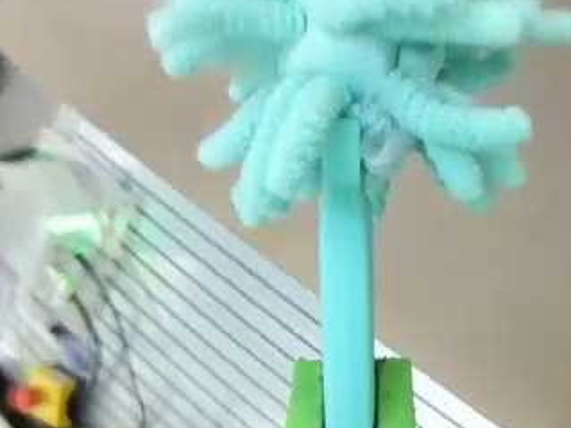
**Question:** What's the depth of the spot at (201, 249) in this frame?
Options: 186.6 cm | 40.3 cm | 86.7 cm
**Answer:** 86.7 cm

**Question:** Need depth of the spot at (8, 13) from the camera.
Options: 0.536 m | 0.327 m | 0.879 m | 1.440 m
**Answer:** 0.879 m

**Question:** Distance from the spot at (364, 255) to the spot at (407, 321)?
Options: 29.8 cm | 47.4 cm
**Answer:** 47.4 cm

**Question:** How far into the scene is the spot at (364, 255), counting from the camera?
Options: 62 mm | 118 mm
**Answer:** 118 mm

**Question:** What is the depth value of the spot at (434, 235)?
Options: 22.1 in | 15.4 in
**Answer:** 22.1 in

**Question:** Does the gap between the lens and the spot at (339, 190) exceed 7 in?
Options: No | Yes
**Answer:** No

